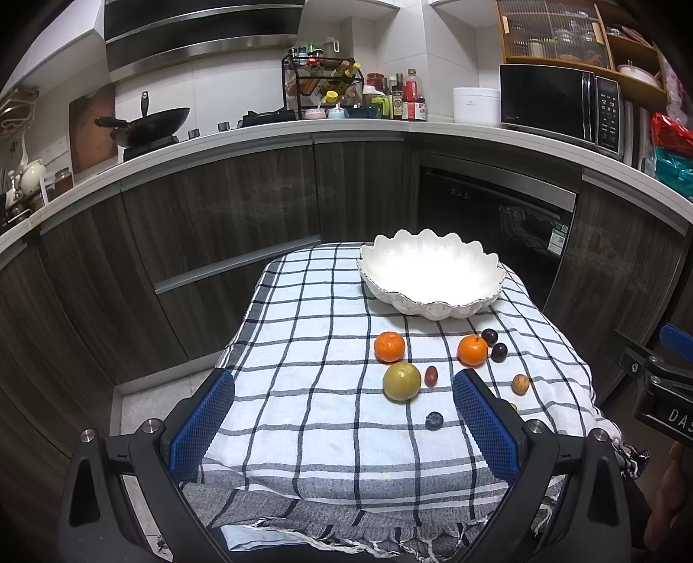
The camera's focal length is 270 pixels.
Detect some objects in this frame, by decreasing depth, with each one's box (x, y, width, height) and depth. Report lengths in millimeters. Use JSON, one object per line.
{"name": "white rice cooker", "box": [453, 87, 48, 40], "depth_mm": 746}
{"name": "white scalloped bowl", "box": [357, 229, 149, 92], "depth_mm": 550}
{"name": "blueberry", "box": [481, 328, 17, 18], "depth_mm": 365}
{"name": "blueberry", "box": [490, 343, 18, 19], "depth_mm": 336}
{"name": "small brown fruit", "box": [424, 366, 14, 21], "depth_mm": 319}
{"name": "green round fruit", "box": [382, 362, 39, 39], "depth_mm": 293}
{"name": "small brown fruit", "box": [512, 374, 18, 22], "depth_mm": 281}
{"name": "blueberry", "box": [425, 411, 19, 19], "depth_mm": 267}
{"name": "checkered tablecloth", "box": [184, 243, 436, 315], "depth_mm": 266}

